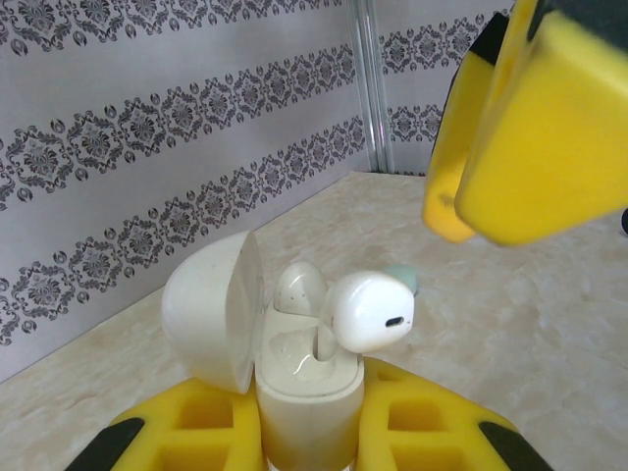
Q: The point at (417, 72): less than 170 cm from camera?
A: yes
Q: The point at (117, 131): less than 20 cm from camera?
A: no
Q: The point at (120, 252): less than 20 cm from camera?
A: no
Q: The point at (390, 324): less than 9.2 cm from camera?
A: yes
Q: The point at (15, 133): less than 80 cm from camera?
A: yes
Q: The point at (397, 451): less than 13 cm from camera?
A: yes
